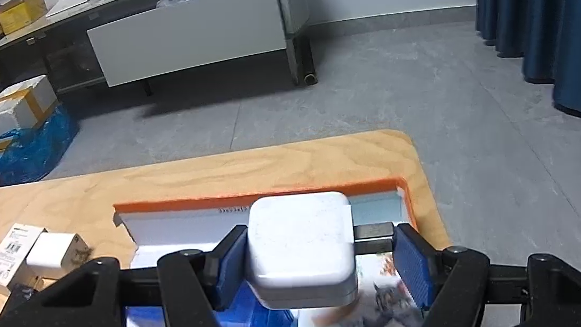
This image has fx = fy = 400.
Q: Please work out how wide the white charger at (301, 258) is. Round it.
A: About 3 cm.
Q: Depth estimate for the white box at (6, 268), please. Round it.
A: It's about 27 cm away.
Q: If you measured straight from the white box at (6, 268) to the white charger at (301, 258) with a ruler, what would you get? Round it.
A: I get 33 cm.
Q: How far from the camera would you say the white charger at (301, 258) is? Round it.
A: 12 cm or so.
